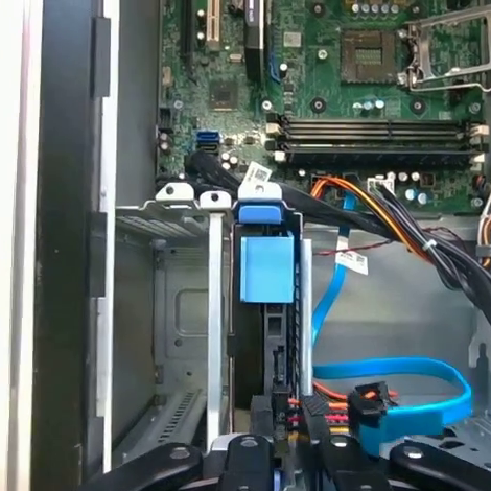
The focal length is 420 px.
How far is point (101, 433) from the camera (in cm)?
15.4
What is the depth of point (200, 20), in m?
0.31
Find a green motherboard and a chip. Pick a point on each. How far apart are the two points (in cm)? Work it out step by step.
Green motherboard: at (335, 60), depth ≈ 31.2 cm
Chip: at (368, 51), depth ≈ 31.2 cm
Difference in the image plane ≈ 2.5 cm
Depth difference = 31.2 − 31.2 = 0.0 cm
Distance = √(difference in the image plane² + depth difference²) = √(2.5² + 0.0²) = 2.5 cm
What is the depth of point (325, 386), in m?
0.30
